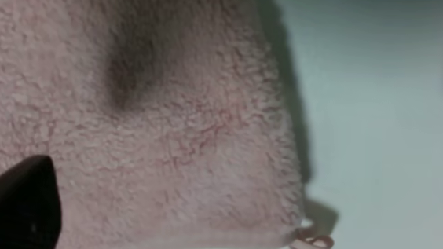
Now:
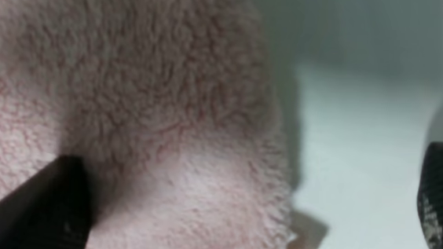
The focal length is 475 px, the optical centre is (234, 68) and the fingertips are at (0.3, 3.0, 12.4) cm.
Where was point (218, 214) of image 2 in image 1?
[247, 198]
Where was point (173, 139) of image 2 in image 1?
[211, 136]
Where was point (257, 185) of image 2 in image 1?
[274, 172]
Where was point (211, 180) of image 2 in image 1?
[240, 169]
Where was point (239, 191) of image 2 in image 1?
[261, 177]
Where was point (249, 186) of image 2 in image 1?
[268, 172]
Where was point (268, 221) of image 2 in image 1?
[284, 200]
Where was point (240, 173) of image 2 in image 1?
[261, 162]
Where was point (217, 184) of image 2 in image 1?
[245, 172]
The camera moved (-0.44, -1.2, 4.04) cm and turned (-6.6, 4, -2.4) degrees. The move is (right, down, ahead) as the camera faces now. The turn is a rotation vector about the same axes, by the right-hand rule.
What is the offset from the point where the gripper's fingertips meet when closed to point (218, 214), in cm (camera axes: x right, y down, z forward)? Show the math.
Match in image 1: (247, 198)
Lens distortion: small
Corrected for the turn = (247, 198) rotated by (6.6, -4, 2.4) degrees = (210, 141)
Disparity in y = 141 - 214 = -73 px
Pixels from centre = 141 - 68 = 73 px
Depth = (focal length * move down - pixels from centre * move ahead) / disparity = (475 * (-1.2) - 73 * 4.04) / (-73) = (-570 - 294.92) / (-73) = -864.92 / (-73) = 11.8 cm
Right of the camera = (x - centre x) * depth / focal length = (218 - 234) * 11.8 / 475 = -0.4 cm
Down from the camera = (y - centre y) * depth / focal length = (214 - 68) * 11.8 / 475 = 3.6 cm
From the fingertips = (right, down, depth) - fingertips = (-0.4, 3.6, 11.8) - (0.3, 3.0, 12.4) = (-0.7, 0.6, -0.6) cm
Would the fingertips close on that exact spot? yes
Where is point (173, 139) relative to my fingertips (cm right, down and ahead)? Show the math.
Match in image 1: (211, 136)
Lens distortion: small
Corrected for the turn = (211, 136) rotated by (6.6, -4, 2.4) degrees = (176, 79)
Disparity in y = 79 - 139 = -60 px
Pixels from centre = 79 - 68 = 11 px
Depth = (focal length * move down - pixels from centre * move ahead) / disparity = (475 * (-1.2) - 11 * 4.04) / (-60) = (-570 - 44.44) / (-60) = -614.44 / (-60) = 10.2 cm
Right of the camera = (x - centre x) * depth / focal length = (173 - 234) * 10.2 / 475 = -1.3 cm
Down from the camera = (y - centre y) * depth / focal length = (139 - 68) * 10.2 / 475 = 1.5 cm
From the fingertips = (right, down, depth) - fingertips = (-1.3, 1.5, 10.2) - (0.3, 3.0, 12.4) = (-1.6, -1.5, -2.2) cm
Would the fingertips close on that exact spot? no
